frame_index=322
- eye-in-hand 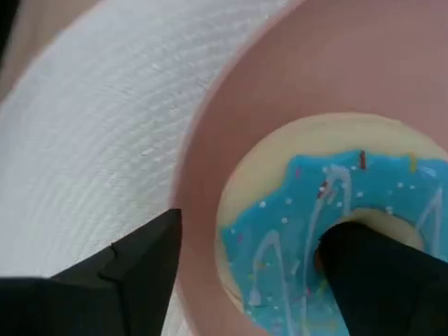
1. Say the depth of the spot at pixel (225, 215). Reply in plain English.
3.9 inches or so.
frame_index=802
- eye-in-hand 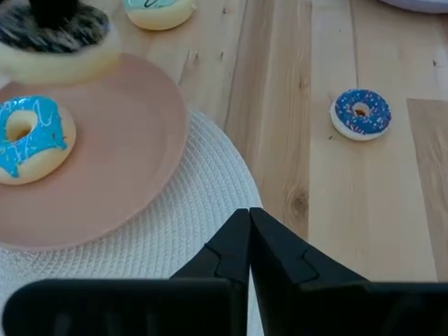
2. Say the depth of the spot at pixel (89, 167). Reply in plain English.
The spot at pixel (89, 167) sits about 9.9 inches away.
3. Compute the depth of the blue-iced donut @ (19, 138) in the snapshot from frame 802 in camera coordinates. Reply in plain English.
Estimated at 9.7 inches.
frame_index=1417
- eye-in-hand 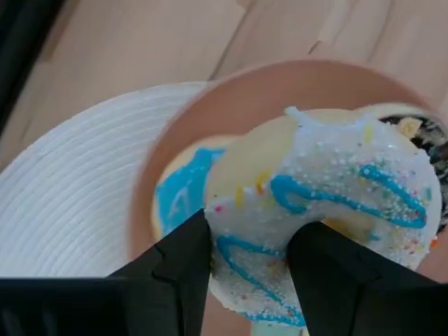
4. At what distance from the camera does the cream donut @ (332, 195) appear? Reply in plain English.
Roughly 3.3 inches.
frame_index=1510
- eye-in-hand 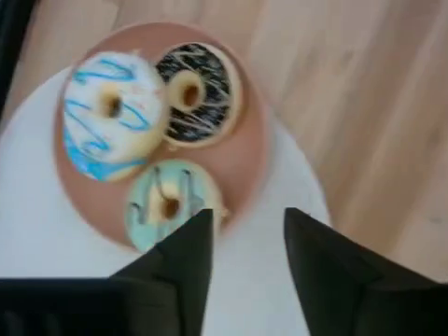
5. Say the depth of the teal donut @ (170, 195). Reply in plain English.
9.3 inches.
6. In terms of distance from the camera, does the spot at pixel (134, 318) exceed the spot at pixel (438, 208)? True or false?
False.
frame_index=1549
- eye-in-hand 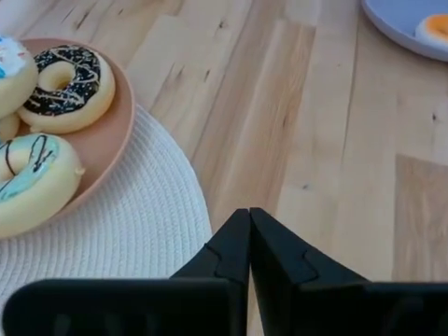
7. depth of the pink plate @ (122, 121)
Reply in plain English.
9.8 inches.
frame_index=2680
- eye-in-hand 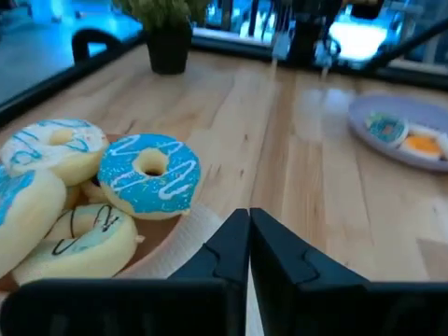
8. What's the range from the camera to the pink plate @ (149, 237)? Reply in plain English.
The pink plate @ (149, 237) sits about 8.9 inches away.
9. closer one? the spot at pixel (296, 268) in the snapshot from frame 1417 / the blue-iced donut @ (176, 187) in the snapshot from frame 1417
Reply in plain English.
The spot at pixel (296, 268) in the snapshot from frame 1417 is closer.
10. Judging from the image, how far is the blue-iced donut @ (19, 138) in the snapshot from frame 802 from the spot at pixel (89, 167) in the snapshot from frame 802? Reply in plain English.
Around 2.4 inches.
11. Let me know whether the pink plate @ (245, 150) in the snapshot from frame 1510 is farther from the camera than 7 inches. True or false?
True.
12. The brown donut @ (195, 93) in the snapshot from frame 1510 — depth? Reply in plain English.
Approximately 9.3 inches.
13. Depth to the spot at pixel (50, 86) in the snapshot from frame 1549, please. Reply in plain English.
The camera is 9.5 inches from the spot at pixel (50, 86) in the snapshot from frame 1549.
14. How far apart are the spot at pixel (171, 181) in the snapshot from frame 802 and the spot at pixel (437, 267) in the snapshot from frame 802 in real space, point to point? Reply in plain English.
My estimate is 8.0 inches.
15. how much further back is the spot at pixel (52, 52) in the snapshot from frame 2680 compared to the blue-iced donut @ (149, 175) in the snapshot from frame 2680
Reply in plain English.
My estimate is 101.4 inches.
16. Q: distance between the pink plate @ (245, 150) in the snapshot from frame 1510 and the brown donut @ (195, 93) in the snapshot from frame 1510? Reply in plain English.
My estimate is 2.4 inches.
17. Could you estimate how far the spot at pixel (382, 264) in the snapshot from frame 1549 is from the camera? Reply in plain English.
8.3 inches or so.
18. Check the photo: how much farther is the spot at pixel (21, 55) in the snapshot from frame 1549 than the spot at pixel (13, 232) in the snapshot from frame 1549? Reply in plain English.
1.5 inches, approximately.
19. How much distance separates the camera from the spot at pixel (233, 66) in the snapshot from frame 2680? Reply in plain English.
It's roughly 24.5 inches from the lens.
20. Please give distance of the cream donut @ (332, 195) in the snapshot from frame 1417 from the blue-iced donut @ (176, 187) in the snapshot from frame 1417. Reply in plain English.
roughly 3.4 inches
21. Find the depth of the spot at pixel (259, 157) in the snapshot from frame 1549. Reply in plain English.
9.9 inches from the camera.
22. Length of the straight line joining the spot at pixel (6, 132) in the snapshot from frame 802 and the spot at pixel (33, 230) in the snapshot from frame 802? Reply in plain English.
That's roughly 3.4 inches.
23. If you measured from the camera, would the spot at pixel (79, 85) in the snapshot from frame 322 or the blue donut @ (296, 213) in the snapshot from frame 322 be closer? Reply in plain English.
Closer: the blue donut @ (296, 213) in the snapshot from frame 322
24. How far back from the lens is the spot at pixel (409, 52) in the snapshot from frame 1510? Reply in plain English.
I'd say 9.2 inches.
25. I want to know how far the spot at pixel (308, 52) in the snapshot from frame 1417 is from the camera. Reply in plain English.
Roughly 6.9 inches from the viewpoint.
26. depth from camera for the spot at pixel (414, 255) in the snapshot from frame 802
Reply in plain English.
About 8.3 inches.
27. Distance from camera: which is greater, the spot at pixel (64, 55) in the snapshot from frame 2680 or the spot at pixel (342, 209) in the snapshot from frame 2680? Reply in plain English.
The spot at pixel (64, 55) in the snapshot from frame 2680 is the farther one.
